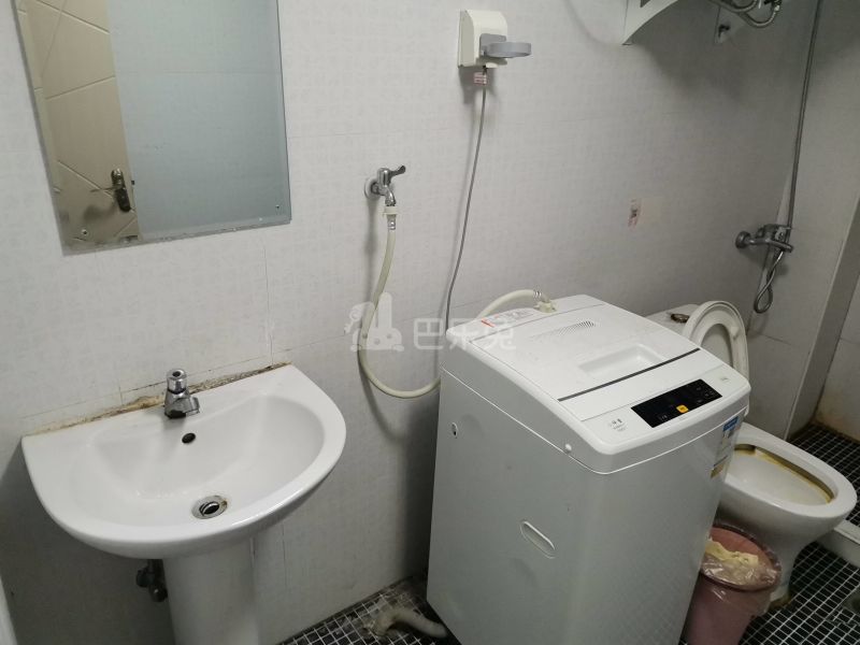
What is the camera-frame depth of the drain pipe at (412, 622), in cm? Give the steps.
Edge pixels: (372, 627), (448, 631)
Actual span parallel to the image plane: about 20.4 cm
Span in pixels = sqrt((448 - 372)^2 + (631 - 627)^2) = 76 px
Focal length: about 650 px
Distance from the camera = focal length * actual span / span in pixels = 650 * 20.4 / 76 = 174.5 cm
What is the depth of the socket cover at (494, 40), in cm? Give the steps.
Edge pixels: (457, 45), (530, 45)
Actual span parallel to the image plane: about 15.2 cm
Span in pixels = 530 - 457 = 73 px
Distance from the camera = focal length * actual span / span in pixels = 650 * 15.2 / 73 = 135.3 cm
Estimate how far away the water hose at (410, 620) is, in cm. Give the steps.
Edge pixels: (372, 624), (446, 627)
Actual span parallel to the image plane: about 19.8 cm
Span in pixels = sqrt((446 - 372)^2 + (627 - 624)^2) = 74 px
Distance from the camera = focal length * actual span / span in pixels = 650 * 19.8 / 74 = 173.9 cm
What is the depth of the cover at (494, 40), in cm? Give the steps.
Edge pixels: (457, 45), (530, 45)
Actual span parallel to the image plane: about 15.2 cm
Span in pixels = 530 - 457 = 73 px
Distance from the camera = focal length * actual span / span in pixels = 650 * 15.2 / 73 = 135.3 cm
